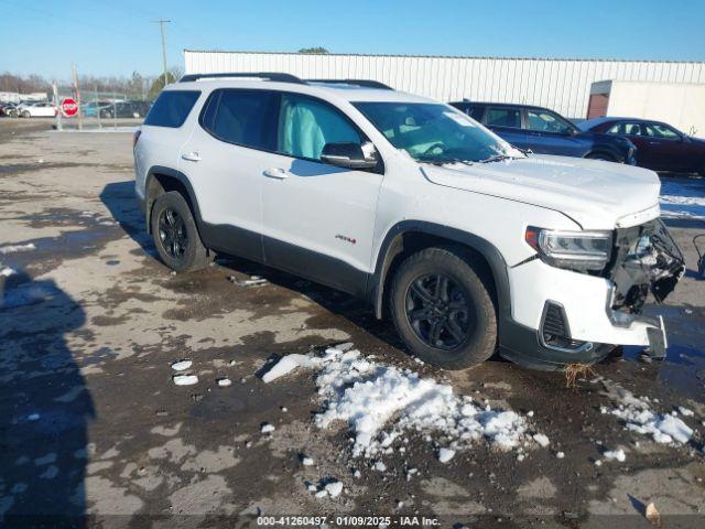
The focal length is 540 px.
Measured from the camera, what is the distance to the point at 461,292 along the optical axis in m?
3.49

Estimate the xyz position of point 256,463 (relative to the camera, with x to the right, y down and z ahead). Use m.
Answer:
(-0.49, 1.02, 2.77)

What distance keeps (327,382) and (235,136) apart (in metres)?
2.48

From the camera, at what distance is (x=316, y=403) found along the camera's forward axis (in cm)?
331

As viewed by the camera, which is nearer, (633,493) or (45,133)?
(633,493)

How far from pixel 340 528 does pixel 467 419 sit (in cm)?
110

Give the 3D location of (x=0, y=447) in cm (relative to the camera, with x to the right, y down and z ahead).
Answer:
(-184, 96, 281)

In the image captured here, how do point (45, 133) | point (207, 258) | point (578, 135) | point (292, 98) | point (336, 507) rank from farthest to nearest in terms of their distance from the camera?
point (45, 133), point (578, 135), point (207, 258), point (292, 98), point (336, 507)

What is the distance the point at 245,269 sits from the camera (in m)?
5.98

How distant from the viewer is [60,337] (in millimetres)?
4137

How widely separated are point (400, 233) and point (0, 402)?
268 cm

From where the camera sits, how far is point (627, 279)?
3.25 meters

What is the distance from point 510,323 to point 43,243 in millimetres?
6039

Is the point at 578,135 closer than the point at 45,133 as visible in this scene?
Yes

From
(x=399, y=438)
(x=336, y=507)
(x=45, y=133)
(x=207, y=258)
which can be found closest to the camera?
(x=336, y=507)

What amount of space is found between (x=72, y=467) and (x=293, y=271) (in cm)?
226

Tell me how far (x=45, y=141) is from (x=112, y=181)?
43.0 ft

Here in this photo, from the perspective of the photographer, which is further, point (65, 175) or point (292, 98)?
point (65, 175)

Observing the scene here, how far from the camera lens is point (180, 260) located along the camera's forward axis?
5621 millimetres

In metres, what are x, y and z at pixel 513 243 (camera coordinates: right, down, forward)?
(0.94, -0.12, 3.14)

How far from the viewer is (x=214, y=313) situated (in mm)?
4723

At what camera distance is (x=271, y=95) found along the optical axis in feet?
15.2

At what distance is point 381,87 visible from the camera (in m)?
5.16
